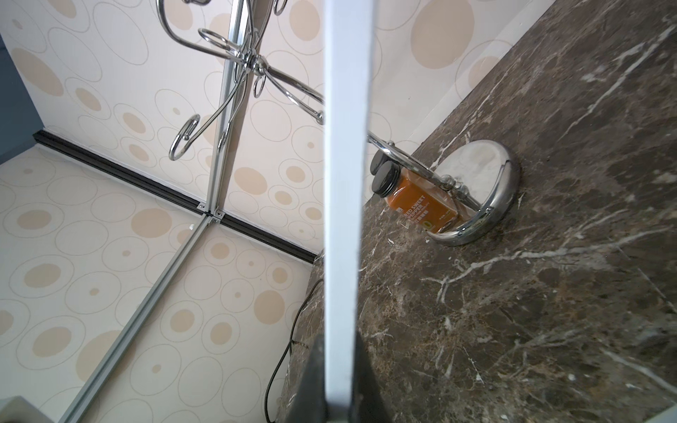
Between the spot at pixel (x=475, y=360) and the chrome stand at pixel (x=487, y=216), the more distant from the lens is the chrome stand at pixel (x=487, y=216).
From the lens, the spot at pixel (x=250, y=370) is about 0.689 meters away.
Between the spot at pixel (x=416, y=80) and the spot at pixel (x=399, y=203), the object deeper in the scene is the spot at pixel (x=416, y=80).
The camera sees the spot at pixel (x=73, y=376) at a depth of 0.522 meters.
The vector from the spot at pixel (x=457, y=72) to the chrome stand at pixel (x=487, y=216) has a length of 0.320 meters.
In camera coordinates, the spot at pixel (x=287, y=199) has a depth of 0.777 meters.
